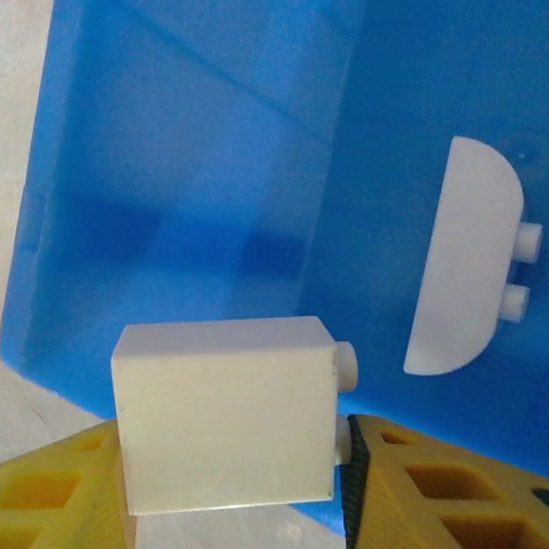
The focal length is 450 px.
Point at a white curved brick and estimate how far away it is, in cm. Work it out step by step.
Position in the image: (464, 262)
Opposite edges: (458, 369), (503, 157)
Apparent size = √((503 - 458)² + (369 - 157)²) = 217 px
Real size ≈ 5.5 cm
Distance = focal length × real size / apparent size = 450 × 5.5 / 217 = 11.4 cm
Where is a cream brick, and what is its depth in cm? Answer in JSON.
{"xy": [222, 423], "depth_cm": 8.0}
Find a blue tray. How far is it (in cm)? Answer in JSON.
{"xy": [194, 170], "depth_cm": 11.7}
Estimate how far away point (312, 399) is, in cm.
7.9
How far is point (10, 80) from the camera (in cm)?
30.9
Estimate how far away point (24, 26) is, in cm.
30.1
